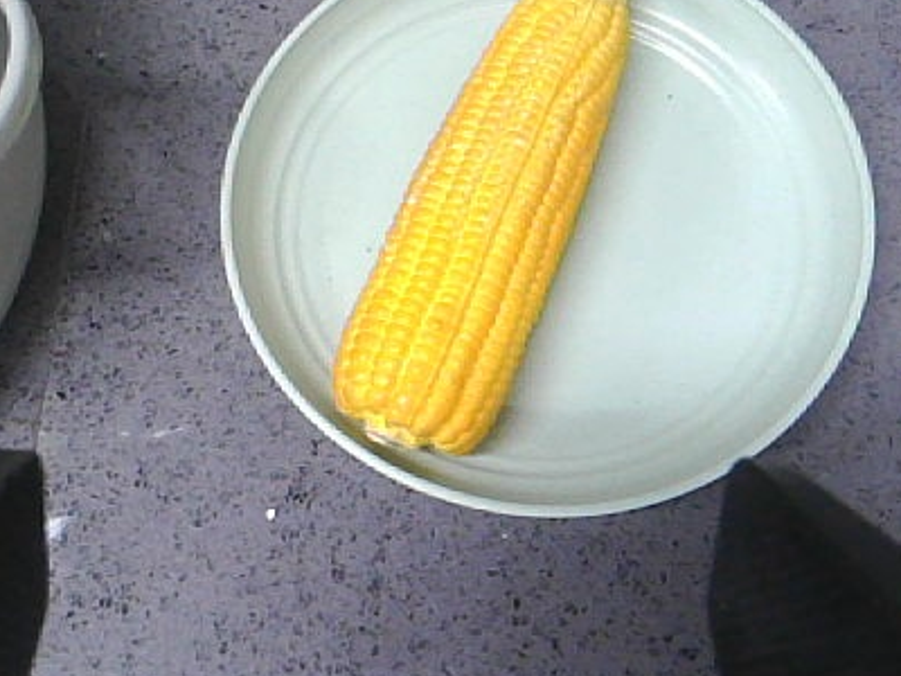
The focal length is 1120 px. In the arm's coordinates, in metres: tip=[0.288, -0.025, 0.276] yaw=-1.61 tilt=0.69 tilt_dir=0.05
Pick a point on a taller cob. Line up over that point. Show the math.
Taller cob: pixel (449, 305)
Spot straight below the gripper: (433, 604)
Offset right in the picture ≈ 0.005 m
Offset up in the picture ≈ 0.076 m
Picture right, in the arm's axes = (cos(yaw), sin(yaw)) = (cos(-1.61), sin(-1.61)) = (-0.039, -0.999)
Picture up, in the arm's axes = (-sin(yaw), cos(yaw)) = (0.999, -0.039)
Move = offset right · picture right + offset up · picture up = 0.005 · (-0.039, -0.999) + 0.076 · (0.999, -0.039) = (0.076, -0.008) m
Target = tip + move = (0.288, -0.025) + (0.076, -0.008) = (0.364, -0.033) m
Distance to move = √(0.076² + (-0.008)²) = 0.076 m
Lined up before the move (within 0.02 m)? 0.076 ≥ 0.02, so no
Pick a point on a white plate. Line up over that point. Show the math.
White plate: pixel (710, 291)
Spot straight below the gripper: (433, 604)
Offset right in the picture ≈ 0.085 m
Offset up in the picture ≈ 0.093 m
Picture right, in the arm's axes = (cos(yaw), sin(yaw)) = (cos(-1.61), sin(-1.61)) = (-0.039, -0.999)
Picture up, in the arm's axes = (-sin(yaw), cos(yaw)) = (0.999, -0.039)
Move = offset right · picture right + offset up · picture up = 0.085 · (-0.039, -0.999) + 0.093 · (0.999, -0.039) = (0.090, -0.089) m
Target = tip + move = (0.288, -0.025) + (0.090, -0.089) = (0.378, -0.114) m
Distance to move = √(0.090² + (-0.089)²) = 0.127 m
Lined up before the move (within 0.02 m)? 0.127 ≥ 0.02, so no
